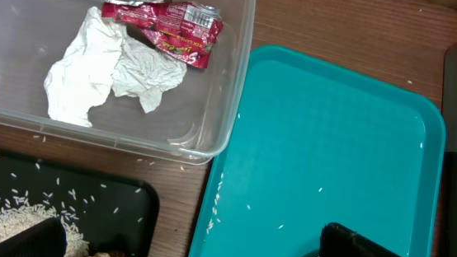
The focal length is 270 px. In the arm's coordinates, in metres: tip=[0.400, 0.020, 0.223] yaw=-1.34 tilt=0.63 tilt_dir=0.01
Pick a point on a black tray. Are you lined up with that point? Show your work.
Black tray: at (120, 212)
Where the gripper would land if lowered straight down: (162, 195)
Gap right in the picture ~ -0.048 m
Gap up in the picture ~ -0.018 m
Picture right, in the arm's axes = (cos(yaw), sin(yaw)) = (cos(-1.34), sin(-1.34)) = (0.229, -0.973)
Picture up, in the arm's axes = (-sin(yaw), cos(yaw)) = (0.973, 0.229)
Move = gap right * picture right + gap up * picture up = -0.048 * (0.229, -0.973) + (-0.018) * (0.973, 0.229) = (-0.029, 0.043) m
Target = tip + move = (0.400, 0.020) + (-0.029, 0.043) = (0.371, 0.063) m
Distance to move = sqrt((-0.029)**2 + 0.043**2) = 0.052 m
Lined up (within 0.02 m)? 0.052 >= 0.02, so no
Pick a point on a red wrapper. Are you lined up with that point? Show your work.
Red wrapper: at (169, 23)
Where the gripper would land if lowered straight down: (162, 195)
Gap right in the picture ~ 0.002 m
Gap up in the picture ~ 0.199 m
Picture right, in the arm's axes = (cos(yaw), sin(yaw)) = (cos(-1.34), sin(-1.34)) = (0.229, -0.973)
Picture up, in the arm's axes = (-sin(yaw), cos(yaw)) = (0.973, 0.229)
Move = gap right * picture right + gap up * picture up = 0.002 * (0.229, -0.973) + 0.199 * (0.973, 0.229) = (0.194, 0.044) m
Target = tip + move = (0.400, 0.020) + (0.194, 0.044) = (0.594, 0.064) m
Distance to move = sqrt(0.194**2 + 0.044**2) = 0.199 m
Lined up (within 0.02 m)? 0.199 >= 0.02, so no
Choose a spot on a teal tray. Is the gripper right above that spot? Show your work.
Teal tray: at (325, 137)
Where the gripper would land if lowered straight down: (162, 195)
Gap right in the picture ~ 0.213 m
Gap up in the picture ~ 0.075 m
Picture right, in the arm's axes = (cos(yaw), sin(yaw)) = (cos(-1.34), sin(-1.34)) = (0.229, -0.973)
Picture up, in the arm's axes = (-sin(yaw), cos(yaw)) = (0.973, 0.229)
Move = gap right * picture right + gap up * picture up = 0.213 * (0.229, -0.973) + 0.075 * (0.973, 0.229) = (0.122, -0.190) m
Target = tip + move = (0.400, 0.020) + (0.122, -0.190) = (0.522, -0.170) m
Distance to move = sqrt(0.122**2 + (-0.190)**2) = 0.226 m
Lined up (within 0.02 m)? 0.226 >= 0.02, so no
